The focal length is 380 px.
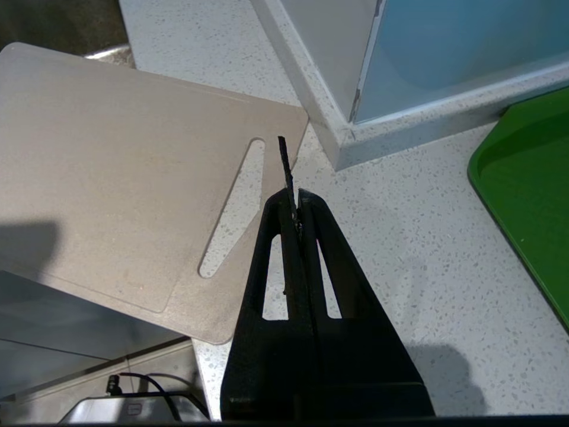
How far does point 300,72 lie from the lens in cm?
36.4

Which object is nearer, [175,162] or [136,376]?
[175,162]

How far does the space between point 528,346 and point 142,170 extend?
0.367 meters

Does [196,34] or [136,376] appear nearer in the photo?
[196,34]

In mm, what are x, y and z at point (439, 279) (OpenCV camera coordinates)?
(132, 57, 336)

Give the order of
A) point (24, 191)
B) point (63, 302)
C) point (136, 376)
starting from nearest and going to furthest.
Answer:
point (24, 191) → point (63, 302) → point (136, 376)

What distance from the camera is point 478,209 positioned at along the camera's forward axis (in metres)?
0.363

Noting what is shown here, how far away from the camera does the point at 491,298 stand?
12.97 inches

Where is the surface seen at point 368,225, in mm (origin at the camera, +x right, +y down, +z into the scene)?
(75, 10, 354)

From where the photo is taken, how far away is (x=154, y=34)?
435 millimetres

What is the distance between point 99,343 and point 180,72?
66.7cm

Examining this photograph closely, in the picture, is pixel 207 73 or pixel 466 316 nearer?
pixel 466 316

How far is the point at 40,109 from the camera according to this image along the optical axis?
0.388m

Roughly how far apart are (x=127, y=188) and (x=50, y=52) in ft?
0.713

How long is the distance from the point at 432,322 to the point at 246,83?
0.295 metres

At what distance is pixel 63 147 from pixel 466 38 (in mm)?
370

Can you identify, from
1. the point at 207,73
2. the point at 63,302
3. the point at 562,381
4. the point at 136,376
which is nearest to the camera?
the point at 562,381

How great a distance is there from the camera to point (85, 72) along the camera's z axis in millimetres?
410

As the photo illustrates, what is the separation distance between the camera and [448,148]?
1.278 ft

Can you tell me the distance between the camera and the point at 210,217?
34.2 centimetres

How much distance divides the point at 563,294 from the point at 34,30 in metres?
0.842

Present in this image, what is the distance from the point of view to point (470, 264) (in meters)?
0.342

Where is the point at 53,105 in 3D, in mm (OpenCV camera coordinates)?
(-248, -115, 390)
